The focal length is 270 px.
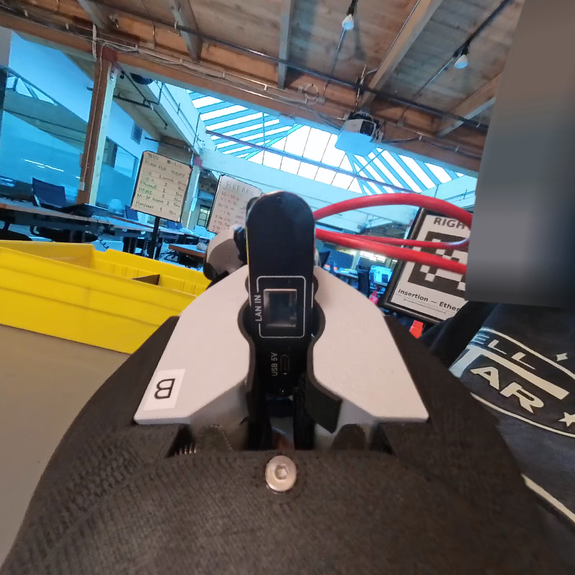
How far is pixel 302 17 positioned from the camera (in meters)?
2.96

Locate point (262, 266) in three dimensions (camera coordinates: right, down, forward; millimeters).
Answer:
(-8, -7, 89)

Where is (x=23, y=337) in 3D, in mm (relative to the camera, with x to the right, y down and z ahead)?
(-328, 62, 328)

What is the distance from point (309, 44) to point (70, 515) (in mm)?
4432

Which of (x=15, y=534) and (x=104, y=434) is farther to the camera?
(x=15, y=534)

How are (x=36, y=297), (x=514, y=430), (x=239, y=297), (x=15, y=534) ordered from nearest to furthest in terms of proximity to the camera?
(x=239, y=297) < (x=15, y=534) < (x=514, y=430) < (x=36, y=297)

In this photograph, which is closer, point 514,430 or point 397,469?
point 397,469

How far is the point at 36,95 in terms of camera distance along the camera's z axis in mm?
4182

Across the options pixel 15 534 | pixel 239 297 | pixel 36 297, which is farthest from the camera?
pixel 36 297

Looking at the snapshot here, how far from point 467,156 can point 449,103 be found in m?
0.85

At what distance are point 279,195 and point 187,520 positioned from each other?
7.8cm

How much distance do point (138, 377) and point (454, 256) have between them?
0.77 meters

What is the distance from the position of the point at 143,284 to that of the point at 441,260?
32.0 centimetres

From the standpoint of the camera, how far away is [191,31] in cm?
294.8

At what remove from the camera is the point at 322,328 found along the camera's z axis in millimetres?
90

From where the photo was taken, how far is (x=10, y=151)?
158.07 inches

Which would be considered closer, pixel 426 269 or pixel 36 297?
pixel 36 297

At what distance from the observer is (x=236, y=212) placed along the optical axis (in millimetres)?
1538

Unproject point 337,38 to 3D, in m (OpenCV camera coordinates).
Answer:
(0.567, -2.850, 3.102)

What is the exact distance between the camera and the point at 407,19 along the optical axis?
263.6cm

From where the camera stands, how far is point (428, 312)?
0.69 m

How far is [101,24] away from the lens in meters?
3.54

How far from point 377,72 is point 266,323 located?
434.0 centimetres
